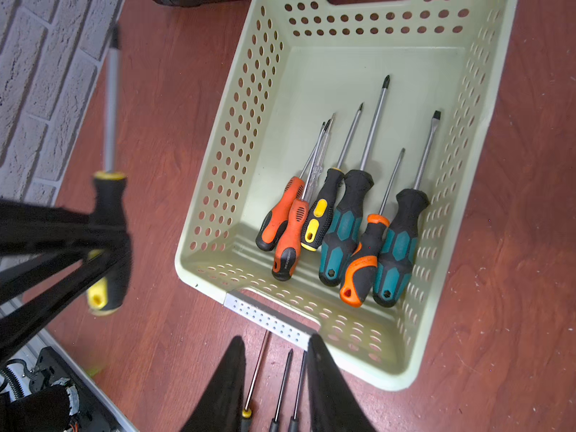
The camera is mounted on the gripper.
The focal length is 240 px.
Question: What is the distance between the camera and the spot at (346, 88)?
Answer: 0.276m

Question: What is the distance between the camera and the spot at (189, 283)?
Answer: 0.220m

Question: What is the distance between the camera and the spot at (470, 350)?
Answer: 0.211m

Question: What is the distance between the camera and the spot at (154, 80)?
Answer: 0.404m

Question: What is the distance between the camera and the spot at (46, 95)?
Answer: 0.474m

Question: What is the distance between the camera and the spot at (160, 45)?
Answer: 0.410m

